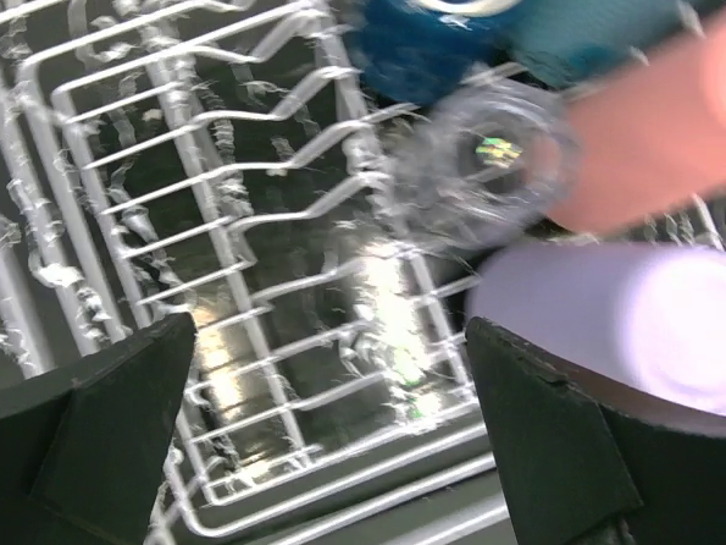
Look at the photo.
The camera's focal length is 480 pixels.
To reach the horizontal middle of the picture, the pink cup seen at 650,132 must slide left.
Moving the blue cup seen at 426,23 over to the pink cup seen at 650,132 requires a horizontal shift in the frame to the right.
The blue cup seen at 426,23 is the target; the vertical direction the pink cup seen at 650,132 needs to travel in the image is up.
